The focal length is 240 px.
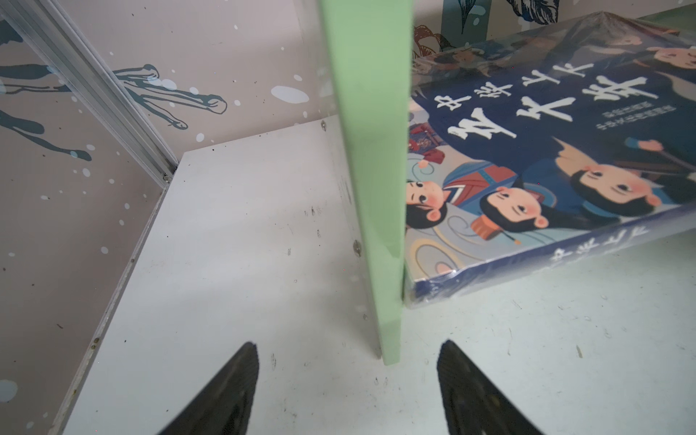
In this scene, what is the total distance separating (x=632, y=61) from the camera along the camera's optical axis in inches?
5.98

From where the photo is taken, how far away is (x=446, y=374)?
86 millimetres

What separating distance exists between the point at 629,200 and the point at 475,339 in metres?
0.155

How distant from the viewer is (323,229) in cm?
30.5

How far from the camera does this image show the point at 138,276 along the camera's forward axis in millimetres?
302

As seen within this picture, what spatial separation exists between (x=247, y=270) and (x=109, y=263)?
0.783 feet

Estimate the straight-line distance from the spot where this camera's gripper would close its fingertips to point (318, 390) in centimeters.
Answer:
14.0

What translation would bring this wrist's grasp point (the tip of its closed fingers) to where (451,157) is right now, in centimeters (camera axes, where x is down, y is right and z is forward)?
(-7.7, 5.4, 3.1)

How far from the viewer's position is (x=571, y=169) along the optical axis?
10.8 centimetres

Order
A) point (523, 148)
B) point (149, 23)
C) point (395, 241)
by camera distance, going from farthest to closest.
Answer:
point (149, 23), point (523, 148), point (395, 241)

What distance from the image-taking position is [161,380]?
225 millimetres

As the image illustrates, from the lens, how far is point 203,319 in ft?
0.838

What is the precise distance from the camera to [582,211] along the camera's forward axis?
0.095 metres

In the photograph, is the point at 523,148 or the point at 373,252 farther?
the point at 523,148

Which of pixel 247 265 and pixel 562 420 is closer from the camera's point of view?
pixel 562 420

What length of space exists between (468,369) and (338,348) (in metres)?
0.162

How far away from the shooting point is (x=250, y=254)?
0.297 m

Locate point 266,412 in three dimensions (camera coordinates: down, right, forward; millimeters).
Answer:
(152, -65, 198)

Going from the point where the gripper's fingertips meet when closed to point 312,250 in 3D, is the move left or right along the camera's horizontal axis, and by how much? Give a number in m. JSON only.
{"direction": "left", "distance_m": 0.040}

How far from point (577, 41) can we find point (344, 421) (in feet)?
1.043

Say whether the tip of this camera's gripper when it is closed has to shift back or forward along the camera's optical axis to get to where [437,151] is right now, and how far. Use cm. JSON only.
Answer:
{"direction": "forward", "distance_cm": 3.5}

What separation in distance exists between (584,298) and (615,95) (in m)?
0.165

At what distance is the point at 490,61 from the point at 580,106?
2.89 inches

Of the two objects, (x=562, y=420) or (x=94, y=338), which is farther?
(x=94, y=338)

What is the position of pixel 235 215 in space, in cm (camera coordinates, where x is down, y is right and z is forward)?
(0.4, -15.7, 34.4)

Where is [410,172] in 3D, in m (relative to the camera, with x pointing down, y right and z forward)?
(-0.019, 0.032, 0.122)

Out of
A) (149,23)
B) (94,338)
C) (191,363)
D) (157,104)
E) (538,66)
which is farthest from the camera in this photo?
(157,104)
